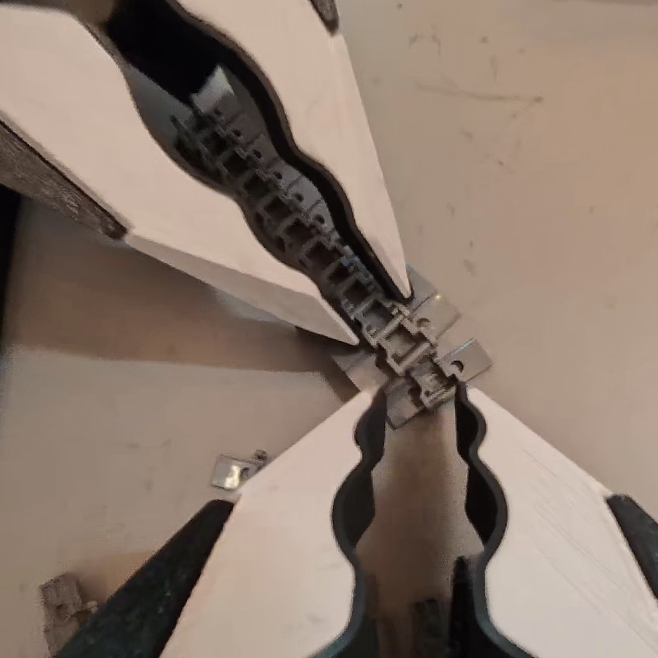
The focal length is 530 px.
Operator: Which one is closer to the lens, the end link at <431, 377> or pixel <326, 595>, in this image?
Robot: Pixel <326, 595>
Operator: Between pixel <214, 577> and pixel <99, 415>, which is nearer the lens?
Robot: Pixel <214, 577>
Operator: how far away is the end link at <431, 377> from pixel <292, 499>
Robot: 3.3 in
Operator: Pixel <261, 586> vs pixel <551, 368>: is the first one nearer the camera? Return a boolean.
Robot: True
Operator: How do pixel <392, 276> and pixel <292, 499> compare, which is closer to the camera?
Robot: Pixel <292, 499>
